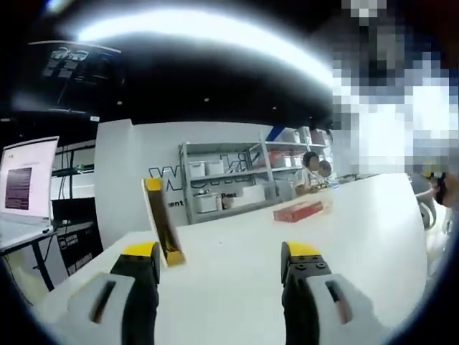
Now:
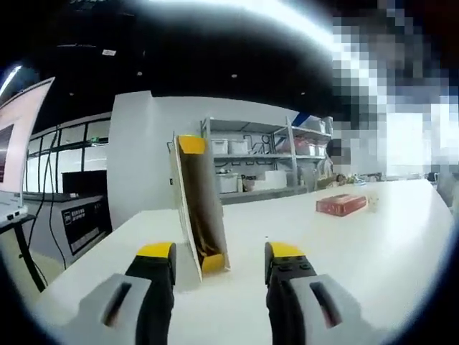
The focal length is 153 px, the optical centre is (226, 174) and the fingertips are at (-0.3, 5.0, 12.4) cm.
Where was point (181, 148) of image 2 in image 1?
[147, 186]
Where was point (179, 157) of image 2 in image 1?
[147, 193]
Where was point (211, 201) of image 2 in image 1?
[169, 222]
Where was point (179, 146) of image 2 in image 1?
[145, 185]
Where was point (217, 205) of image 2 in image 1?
[173, 225]
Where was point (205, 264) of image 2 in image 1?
[168, 258]
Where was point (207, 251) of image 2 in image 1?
[170, 250]
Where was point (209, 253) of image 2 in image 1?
[171, 251]
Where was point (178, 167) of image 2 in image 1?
[146, 200]
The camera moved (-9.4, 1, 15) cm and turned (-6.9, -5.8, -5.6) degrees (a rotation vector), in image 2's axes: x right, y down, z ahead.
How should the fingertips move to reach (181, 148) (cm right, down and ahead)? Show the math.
Match in image 1: (147, 186)
Lens distortion: too large to triangulate
Depth by eye ~ 22.2 cm
Right of the camera ~ -6.8 cm
Down from the camera ~ -4.0 cm
From the fingertips = (right, down, depth) - fingertips = (-6.8, -4.0, 22.2) - (-0.3, 5.0, 12.4) = (-6.5, -9.0, 9.8) cm
Between the fingers? no
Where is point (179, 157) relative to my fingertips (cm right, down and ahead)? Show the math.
Match in image 1: (147, 193)
Lens distortion: too large to triangulate
Depth by eye ~ 21.7 cm
Right of the camera ~ -6.9 cm
Down from the camera ~ -2.5 cm
From the fingertips = (right, down, depth) - fingertips = (-6.9, -2.5, 21.7) - (-0.3, 5.0, 12.4) = (-6.6, -7.5, 9.3) cm
Between the fingers? no
